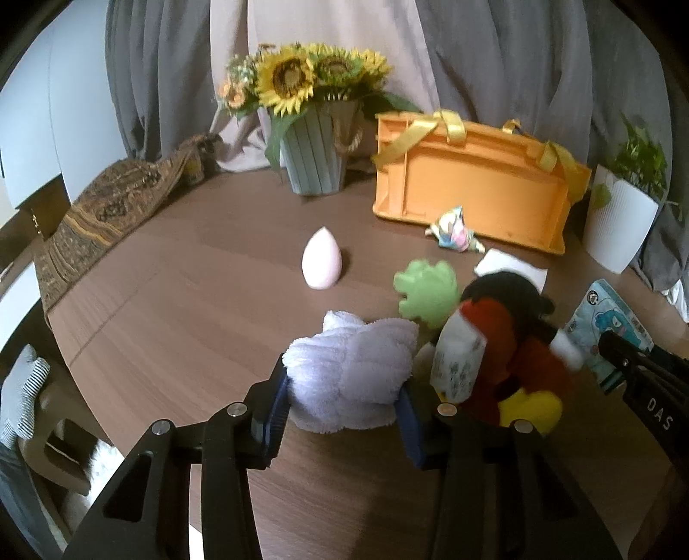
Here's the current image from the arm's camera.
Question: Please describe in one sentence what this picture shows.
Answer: A robotic gripper holds a bundled, pale fluffy cloth above a brown table on which there are plush toys, a pink teardrop-shaped object, an orange crate and potted plants, with curtains behind.

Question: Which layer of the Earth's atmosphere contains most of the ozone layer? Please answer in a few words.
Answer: The stratosphere

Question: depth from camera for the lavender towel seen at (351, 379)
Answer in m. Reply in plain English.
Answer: 0.085 meters.

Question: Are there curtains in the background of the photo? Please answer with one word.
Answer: Yes

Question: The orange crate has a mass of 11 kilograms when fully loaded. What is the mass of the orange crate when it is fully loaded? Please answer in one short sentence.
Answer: The fully loaded orange crate has a mass of 11 kilograms.

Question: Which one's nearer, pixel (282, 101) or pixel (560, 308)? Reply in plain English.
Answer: The nearer one is pixel (560, 308).

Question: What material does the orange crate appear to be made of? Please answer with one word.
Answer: Plastic

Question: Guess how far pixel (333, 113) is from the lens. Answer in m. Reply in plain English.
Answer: Somewhere near 0.318 meters.

